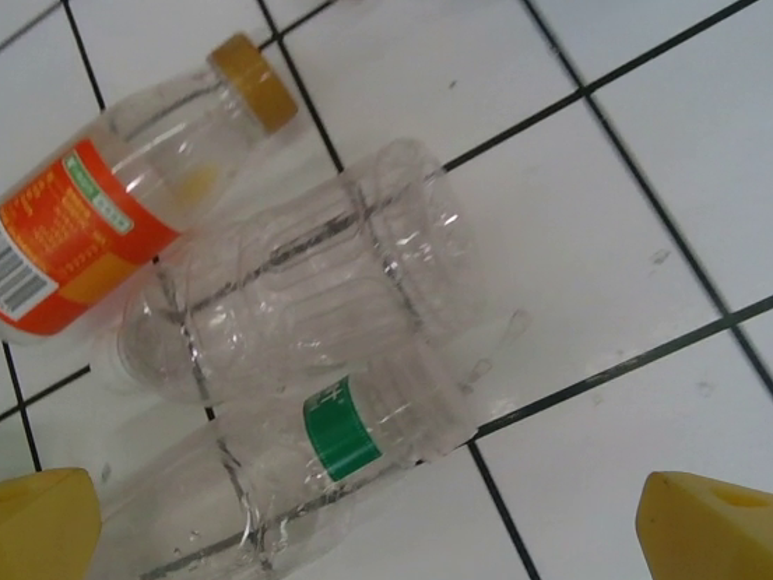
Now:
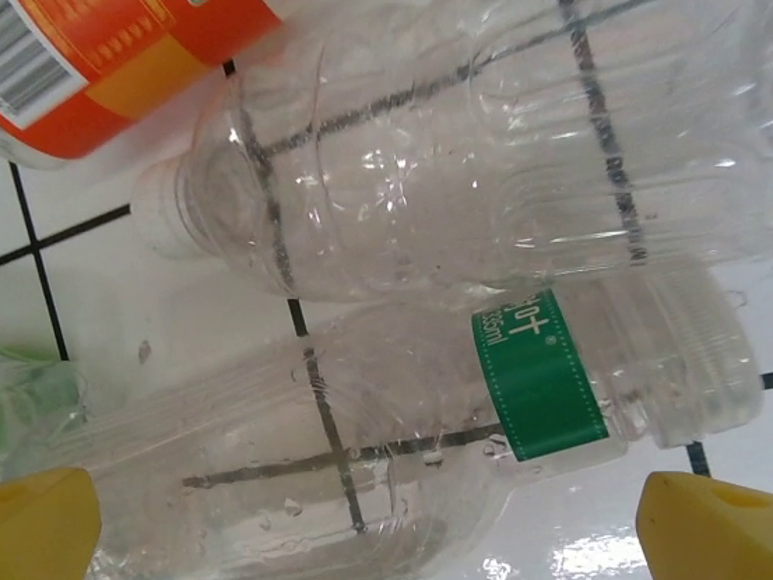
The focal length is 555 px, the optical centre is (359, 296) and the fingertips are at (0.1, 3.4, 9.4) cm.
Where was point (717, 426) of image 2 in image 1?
[452, 443]
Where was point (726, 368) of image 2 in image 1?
[440, 404]
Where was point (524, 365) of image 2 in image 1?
[330, 424]
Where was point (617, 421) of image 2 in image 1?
[389, 448]
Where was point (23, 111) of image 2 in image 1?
[16, 308]
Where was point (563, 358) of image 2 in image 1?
[350, 415]
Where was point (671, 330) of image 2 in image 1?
[408, 387]
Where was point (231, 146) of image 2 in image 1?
[146, 316]
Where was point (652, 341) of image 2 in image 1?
[399, 395]
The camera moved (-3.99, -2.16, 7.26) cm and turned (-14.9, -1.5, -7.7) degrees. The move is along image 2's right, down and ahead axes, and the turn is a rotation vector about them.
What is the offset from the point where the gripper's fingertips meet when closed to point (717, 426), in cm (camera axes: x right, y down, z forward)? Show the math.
In image 1: (452, 443)
Lens distortion: small
Without the rotation = (452, 443) rotated by (14.9, 1.5, 7.7) degrees = (453, 308)
Parallax in x = 453 - 717 = -264 px
Pixels from centre = 453 - 359 = 94 px
Depth = (focal length * move right - pixels from centre * move ahead) / parallax = (555 * (-3.99) - 94 * 7.26) / (-264) = (-2214.45 - 682.44) / (-264) = -2896.89 / (-264) = 11.0 cm
Right of the camera = (x - centre x) * depth / focal length = (717 - 359) * 11.0 / 555 = 7.1 cm
Down from the camera = (y - centre y) * depth / focal length = (426 - 296) * 11.0 / 555 = 2.6 cm
Offset = (right, down, depth) - fingertips = (7.1, 2.6, 11.0) - (0.1, 3.4, 9.4) = (7.0, -0.8, 1.6) cm
If I closed now, would that point be between the fingertips? no
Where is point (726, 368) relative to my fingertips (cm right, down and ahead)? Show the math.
In image 1: (440, 404)
Lens distortion: small
Without the rotation = (440, 404) rotated by (14.9, 1.5, 7.7) degrees = (448, 270)
Parallax in x = 448 - 726 = -278 px
Pixels from centre = 448 - 359 = 89 px
Depth = (focal length * move right - pixels from centre * move ahead) / parallax = (555 * (-3.99) - 89 * 7.26) / (-278) = (-2214.45 - 646.14) / (-278) = -2860.59 / (-278) = 10.3 cm
Right of the camera = (x - centre x) * depth / focal length = (726 - 359) * 10.3 / 555 = 6.8 cm
Down from the camera = (y - centre y) * depth / focal length = (368 - 296) * 10.3 / 555 = 1.3 cm
Offset = (right, down, depth) - fingertips = (6.8, 1.3, 10.3) - (0.1, 3.4, 9.4) = (6.7, -2.1, 0.9) cm
If I closed now, would that point be between the fingertips? no
